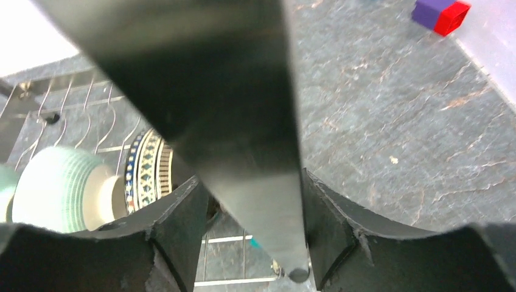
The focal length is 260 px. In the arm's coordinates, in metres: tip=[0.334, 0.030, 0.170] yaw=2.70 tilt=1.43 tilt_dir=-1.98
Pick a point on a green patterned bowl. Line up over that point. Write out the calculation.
Green patterned bowl: pixel (69, 200)
Spot straight below the gripper: (284, 236)
Gap right in the image ≈ -0.166 m
Gap up in the image ≈ 0.010 m
Image right, in the arm's axes = (cos(yaw), sin(yaw)) = (cos(2.70), sin(2.70)) = (-0.904, 0.427)
Image up, in the arm's axes = (-sin(yaw), cos(yaw)) = (-0.427, -0.904)
Move = gap right * image right + gap up * image up = -0.166 * (-0.904, 0.427) + 0.010 * (-0.427, -0.904) = (0.146, -0.080) m
New position = tip + move = (0.334, 0.030) + (0.146, -0.080) = (0.480, -0.050) m
Length of the move = sqrt(0.146^2 + (-0.080)^2) = 0.166 m
Lined up already (within 0.02 m)? 0.166 >= 0.02, so no
